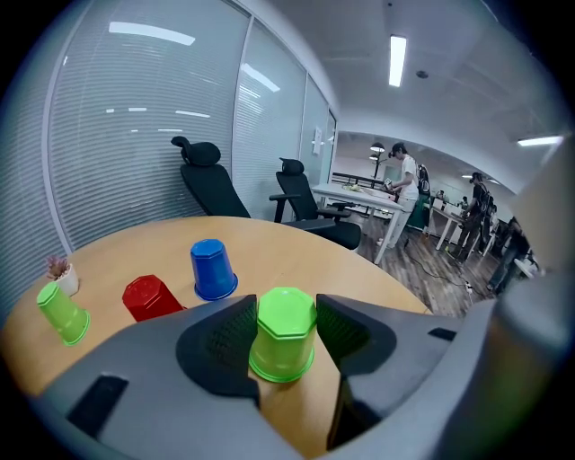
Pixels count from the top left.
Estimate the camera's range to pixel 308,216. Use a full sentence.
The camera sees pixel 308,216 at a depth of 1.250 metres.
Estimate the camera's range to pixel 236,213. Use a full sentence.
The camera sees pixel 236,213 at a depth of 0.801 metres.
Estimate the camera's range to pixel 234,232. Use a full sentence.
The camera sees pixel 234,232 at a depth of 0.393 metres.
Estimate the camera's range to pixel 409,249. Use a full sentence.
The camera sees pixel 409,249 at a depth of 2.037 metres.
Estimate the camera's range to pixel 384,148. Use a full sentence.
The camera sees pixel 384,148 at a depth of 3.176 metres.
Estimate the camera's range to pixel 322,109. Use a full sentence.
The camera sees pixel 322,109 at a depth of 1.913 metres.
